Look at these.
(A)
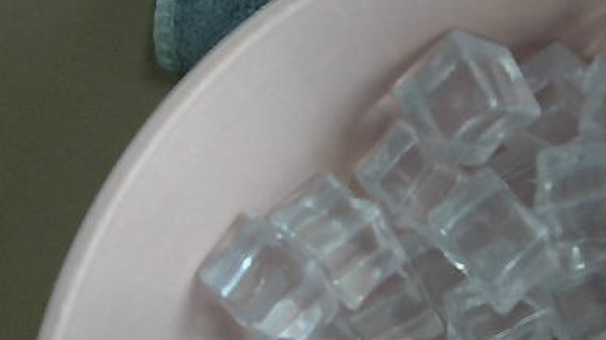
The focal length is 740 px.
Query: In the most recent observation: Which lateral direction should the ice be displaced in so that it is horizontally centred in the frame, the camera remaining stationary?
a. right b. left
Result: b. left
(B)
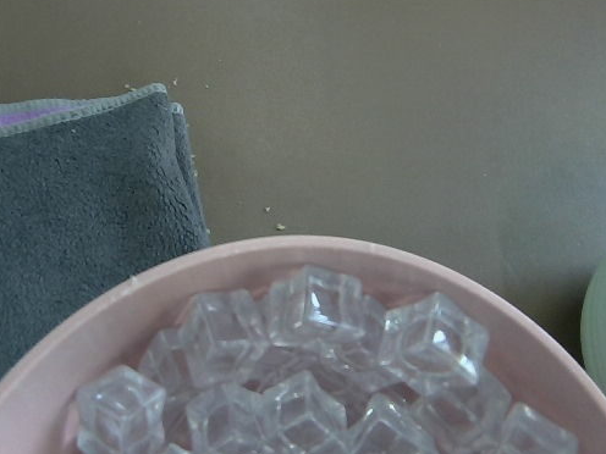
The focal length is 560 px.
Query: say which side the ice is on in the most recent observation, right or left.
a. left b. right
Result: b. right
